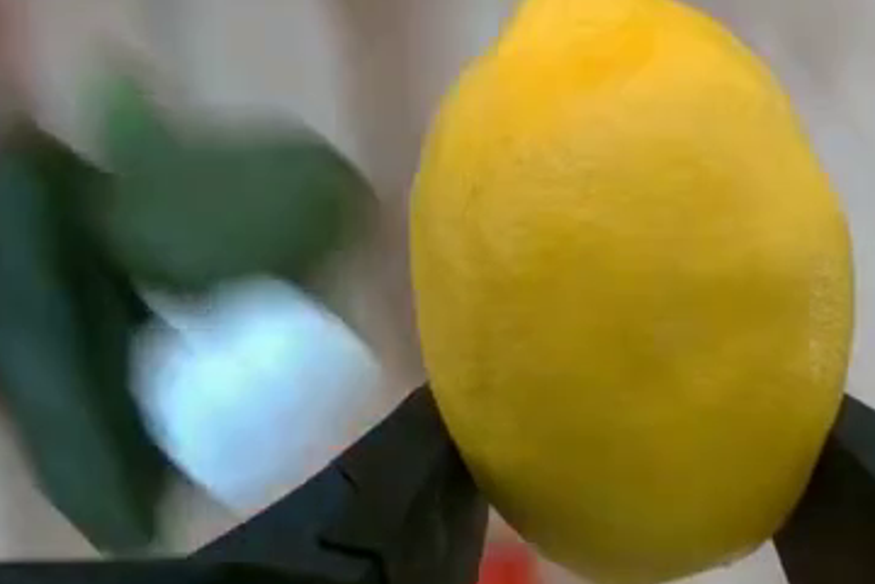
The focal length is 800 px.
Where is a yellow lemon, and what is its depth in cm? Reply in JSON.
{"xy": [630, 237], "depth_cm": 6.9}
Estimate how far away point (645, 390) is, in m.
0.07
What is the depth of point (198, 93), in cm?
25.5
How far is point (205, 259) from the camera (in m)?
0.21
